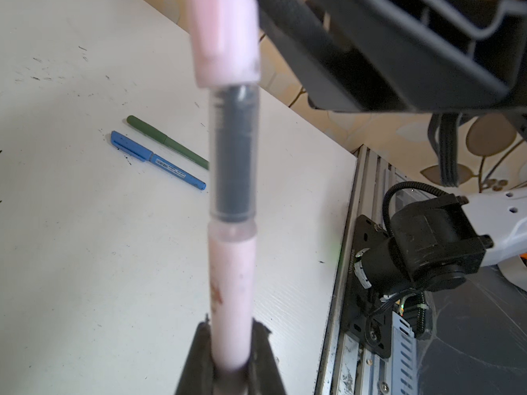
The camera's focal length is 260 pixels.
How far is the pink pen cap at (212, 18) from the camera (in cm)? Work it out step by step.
True size ≈ 1.3 cm
Endpoints: (188, 20), (257, 16)
Size in the image = √((257 − 188)² + (20 − 16)²) = 69 px
Depth = focal length × true size / size in the image = 260 × 1.3 / 69 = 4.9 cm
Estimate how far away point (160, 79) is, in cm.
45.4
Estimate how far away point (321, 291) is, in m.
0.35
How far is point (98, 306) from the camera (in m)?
0.25
